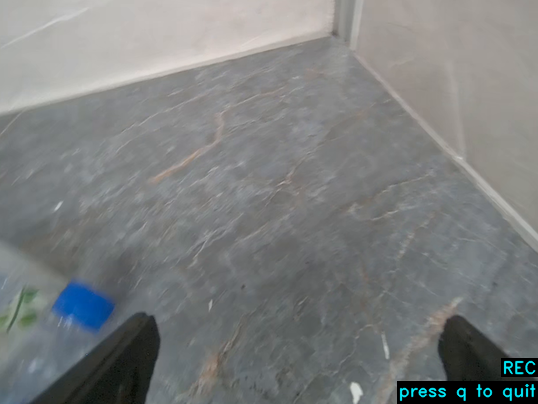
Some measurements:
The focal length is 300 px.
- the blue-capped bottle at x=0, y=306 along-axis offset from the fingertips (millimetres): 63
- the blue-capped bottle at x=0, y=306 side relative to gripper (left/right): left
